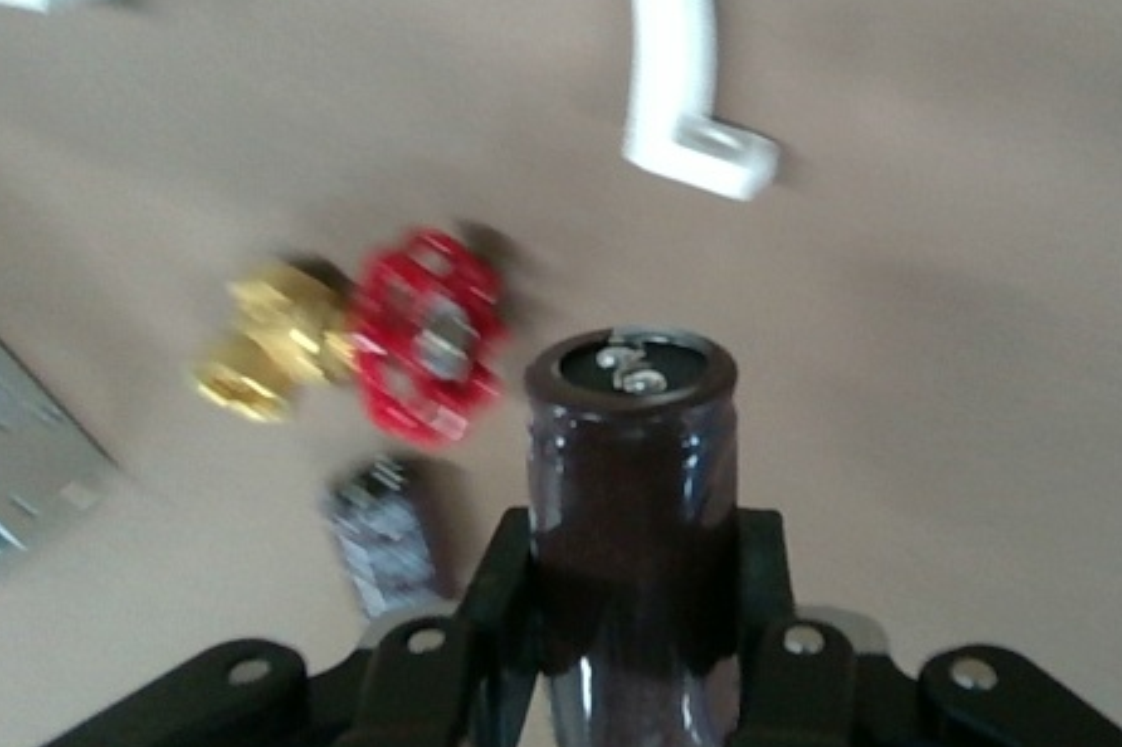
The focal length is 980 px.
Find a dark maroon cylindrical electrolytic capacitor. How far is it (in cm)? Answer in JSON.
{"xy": [632, 426], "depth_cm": 12.5}
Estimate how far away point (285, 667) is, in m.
0.110
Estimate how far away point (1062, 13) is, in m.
0.208
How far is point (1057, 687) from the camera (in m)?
0.108
